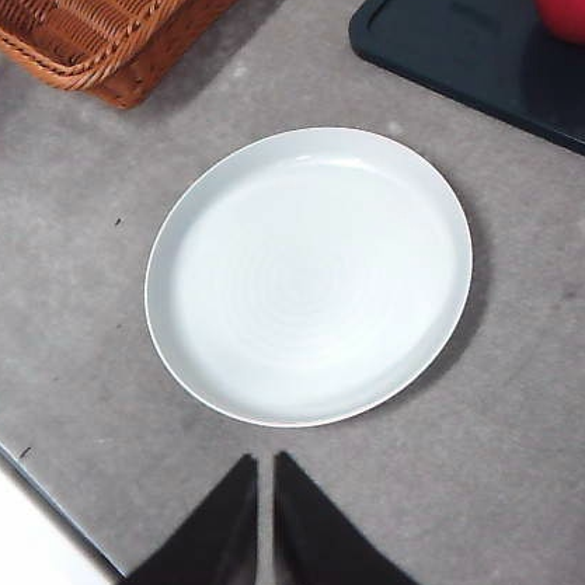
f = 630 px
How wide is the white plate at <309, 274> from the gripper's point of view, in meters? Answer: Around 0.184 m
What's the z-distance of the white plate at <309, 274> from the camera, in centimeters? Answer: Around 36.7 cm
